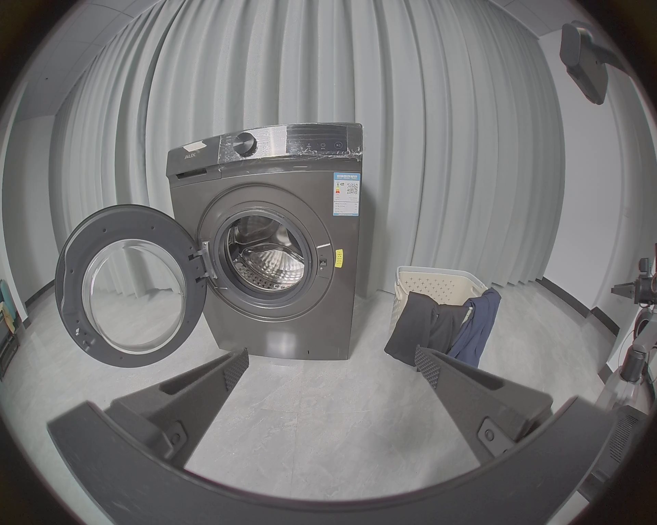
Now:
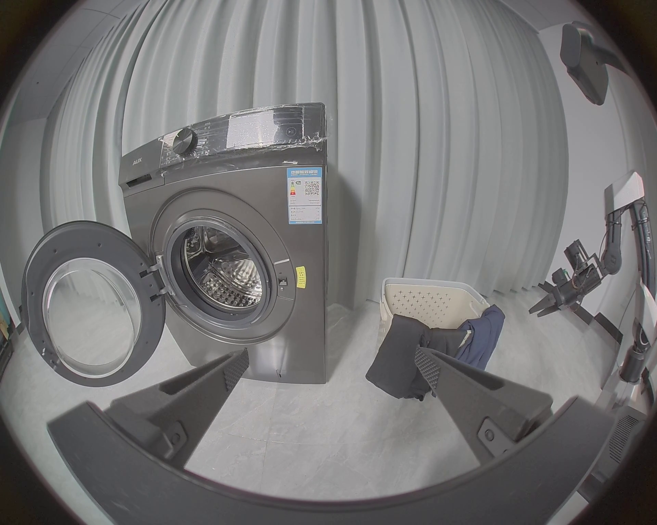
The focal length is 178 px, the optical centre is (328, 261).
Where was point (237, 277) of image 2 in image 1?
[263, 267]
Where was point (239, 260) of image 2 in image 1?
[266, 251]
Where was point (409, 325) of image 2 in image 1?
[422, 301]
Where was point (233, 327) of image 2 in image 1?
[270, 306]
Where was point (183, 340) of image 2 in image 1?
[217, 323]
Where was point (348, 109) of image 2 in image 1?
[364, 119]
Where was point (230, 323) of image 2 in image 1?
[268, 303]
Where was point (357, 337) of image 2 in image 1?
[371, 322]
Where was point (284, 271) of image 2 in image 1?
[325, 254]
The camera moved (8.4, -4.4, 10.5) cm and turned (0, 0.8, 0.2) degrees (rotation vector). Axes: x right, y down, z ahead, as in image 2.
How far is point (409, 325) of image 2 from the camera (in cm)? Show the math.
Match in image 1: (422, 301)
Lens distortion: too large to triangulate
Depth by eye ≈ 42.7 cm
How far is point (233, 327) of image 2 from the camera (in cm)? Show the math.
Match in image 1: (270, 306)
Lens distortion: too large to triangulate
Depth by eye ≈ 47.3 cm
